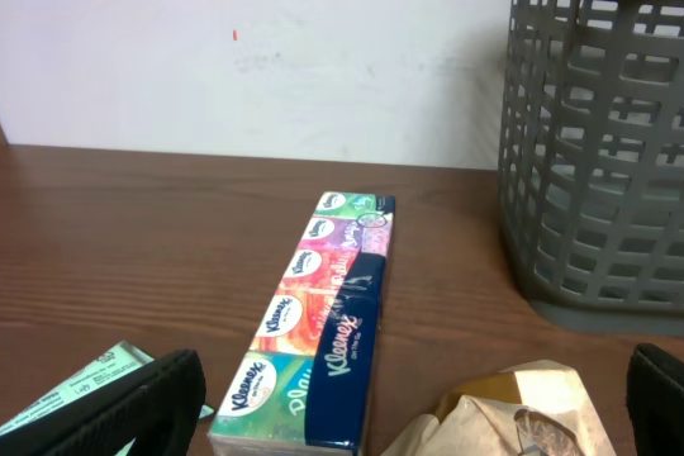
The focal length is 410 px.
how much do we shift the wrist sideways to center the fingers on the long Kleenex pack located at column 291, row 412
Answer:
Maybe 5.4 cm left.
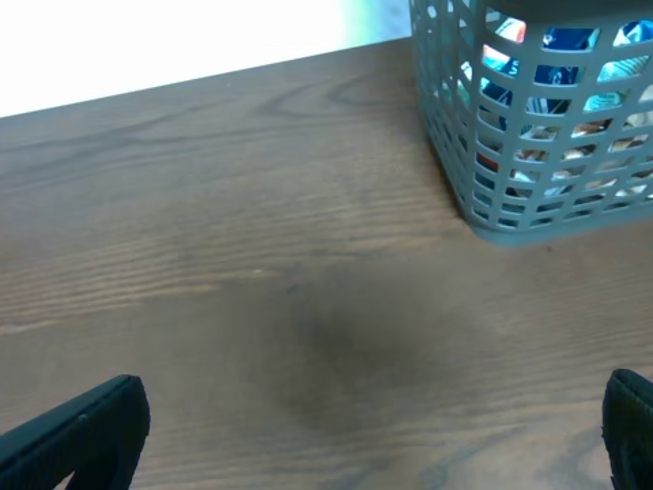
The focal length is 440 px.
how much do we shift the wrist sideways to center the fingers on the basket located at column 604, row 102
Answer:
Maybe 15.3 cm right.
